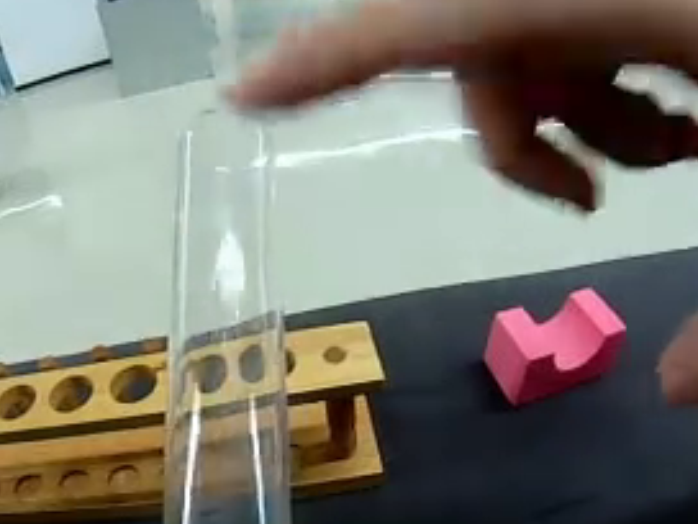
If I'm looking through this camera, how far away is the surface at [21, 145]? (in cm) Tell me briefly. The surface at [21, 145] has a depth from the camera of 299.8 cm.
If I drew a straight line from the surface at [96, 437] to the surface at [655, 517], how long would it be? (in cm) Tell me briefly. The estimated distance from the surface at [655, 517] to the surface at [96, 437] is 31.8 cm.
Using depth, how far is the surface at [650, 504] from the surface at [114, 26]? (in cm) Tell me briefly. Measured in 3D, the distance from the surface at [650, 504] to the surface at [114, 26] is 376.0 cm.
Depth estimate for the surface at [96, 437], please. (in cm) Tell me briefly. The surface at [96, 437] sits 26.8 cm from the camera.
